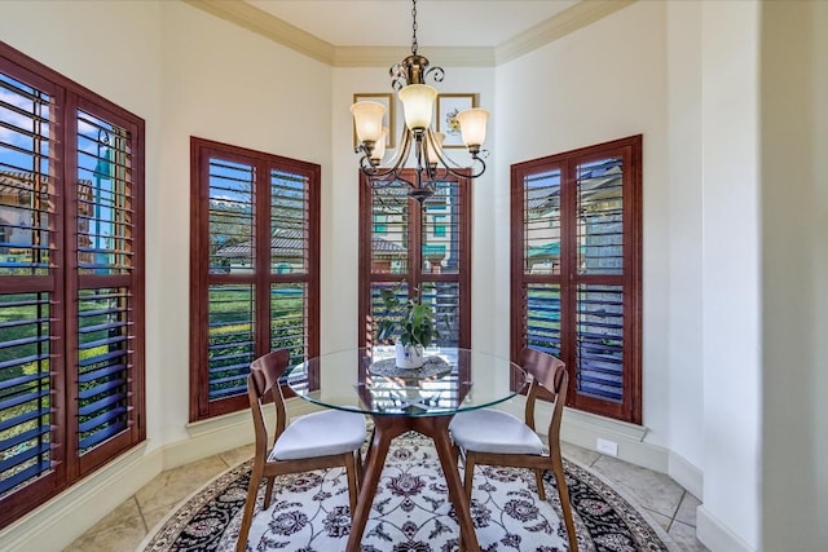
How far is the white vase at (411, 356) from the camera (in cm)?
227.0
